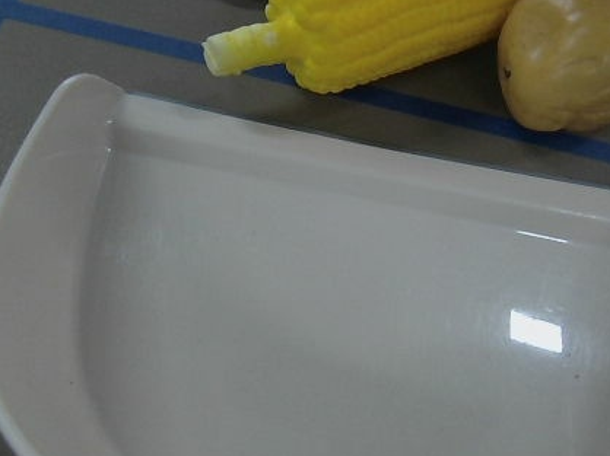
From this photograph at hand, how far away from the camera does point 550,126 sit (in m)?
0.260

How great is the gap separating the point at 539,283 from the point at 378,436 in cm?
8.2

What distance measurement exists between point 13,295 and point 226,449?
8.2 cm

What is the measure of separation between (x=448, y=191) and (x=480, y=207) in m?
0.013

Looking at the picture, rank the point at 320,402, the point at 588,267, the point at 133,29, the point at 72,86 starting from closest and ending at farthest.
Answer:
1. the point at 320,402
2. the point at 588,267
3. the point at 72,86
4. the point at 133,29

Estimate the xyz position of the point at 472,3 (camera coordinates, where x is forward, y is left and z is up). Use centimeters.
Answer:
(26.2, -6.4, 8.6)

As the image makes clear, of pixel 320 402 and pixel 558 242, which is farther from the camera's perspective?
pixel 558 242

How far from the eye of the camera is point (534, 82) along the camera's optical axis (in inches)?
9.90

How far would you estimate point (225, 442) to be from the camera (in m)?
0.207

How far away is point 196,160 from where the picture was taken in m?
0.257

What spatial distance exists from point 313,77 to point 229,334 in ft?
0.331

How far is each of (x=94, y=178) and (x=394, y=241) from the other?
0.363 ft

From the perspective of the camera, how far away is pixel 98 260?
235 mm

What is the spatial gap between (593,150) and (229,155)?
0.477 ft

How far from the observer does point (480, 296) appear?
9.27 inches

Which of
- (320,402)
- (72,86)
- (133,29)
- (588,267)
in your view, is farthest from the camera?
(133,29)

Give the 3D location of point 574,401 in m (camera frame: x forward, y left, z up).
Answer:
(0.218, -0.089, -0.057)

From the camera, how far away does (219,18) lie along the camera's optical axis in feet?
0.971

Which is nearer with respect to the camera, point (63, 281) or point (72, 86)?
point (63, 281)

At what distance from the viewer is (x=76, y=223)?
240 millimetres

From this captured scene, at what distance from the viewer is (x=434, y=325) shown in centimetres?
22.9

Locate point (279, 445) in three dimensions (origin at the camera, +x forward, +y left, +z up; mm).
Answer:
(207, 8, -67)
